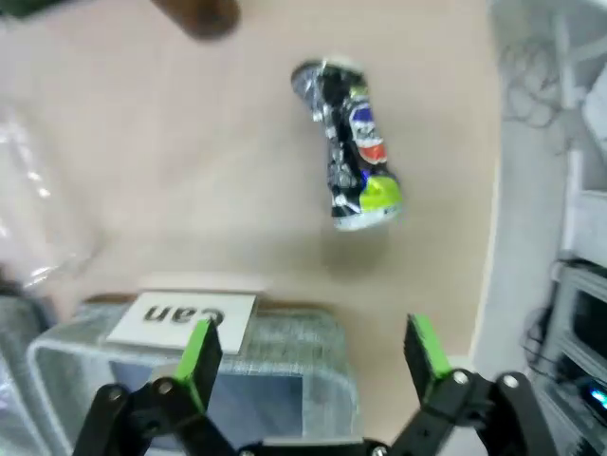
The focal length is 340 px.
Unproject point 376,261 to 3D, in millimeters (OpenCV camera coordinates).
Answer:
(62, 23, 292)

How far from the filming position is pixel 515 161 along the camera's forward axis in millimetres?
1083

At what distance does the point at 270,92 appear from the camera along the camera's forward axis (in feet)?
0.885

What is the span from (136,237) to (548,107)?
143.2cm

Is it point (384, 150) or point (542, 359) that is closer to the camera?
point (384, 150)

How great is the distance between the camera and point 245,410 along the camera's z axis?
31.6 centimetres

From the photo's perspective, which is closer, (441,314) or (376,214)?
(376,214)

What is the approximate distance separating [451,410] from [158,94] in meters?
0.309

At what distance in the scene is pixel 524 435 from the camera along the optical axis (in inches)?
2.50

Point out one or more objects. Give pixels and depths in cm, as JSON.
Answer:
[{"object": "blue-silver can", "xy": [356, 152], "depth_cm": 23.6}]

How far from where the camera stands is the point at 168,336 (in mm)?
242

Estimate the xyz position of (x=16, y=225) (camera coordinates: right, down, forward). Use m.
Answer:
(-0.330, -0.011, 0.295)

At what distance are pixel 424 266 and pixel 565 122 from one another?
4.271 ft

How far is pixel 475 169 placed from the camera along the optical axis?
10.88 inches

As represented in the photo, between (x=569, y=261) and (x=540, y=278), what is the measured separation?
152 mm

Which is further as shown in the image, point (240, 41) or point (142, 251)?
point (142, 251)

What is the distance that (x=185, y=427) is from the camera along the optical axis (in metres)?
0.076

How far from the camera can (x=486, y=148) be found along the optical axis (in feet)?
0.895
